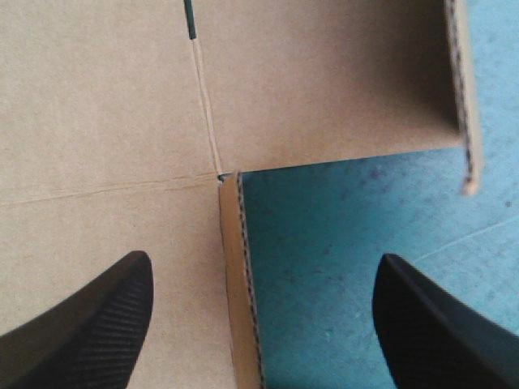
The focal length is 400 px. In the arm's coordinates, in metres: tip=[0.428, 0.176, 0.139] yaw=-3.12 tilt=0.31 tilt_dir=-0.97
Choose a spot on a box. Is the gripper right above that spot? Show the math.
Box: pixel (132, 103)
Going straight down, the gripper lands at: (284, 234)
Gap right in the picture ~ -0.072 m
Gap up in the picture ~ 0.059 m
Picture right, in the arm's axes = (cos(yaw), sin(yaw)) = (cos(-3.12), sin(-3.12)) = (-1.000, -0.022)
Picture up, in the arm's axes = (-sin(yaw), cos(yaw)) = (0.022, -1.000)
Move = gap right * picture right + gap up * picture up = -0.072 * (-1.000, -0.022) + 0.059 * (0.022, -1.000) = (0.073, -0.057) m
Target = tip + move = (0.428, 0.176) + (0.073, -0.057) = (0.501, 0.119) m
Distance to move = sqrt(0.073**2 + (-0.057)**2) = 0.093 m
Lined up (within 0.02 m)? 0.093 >= 0.02, so no
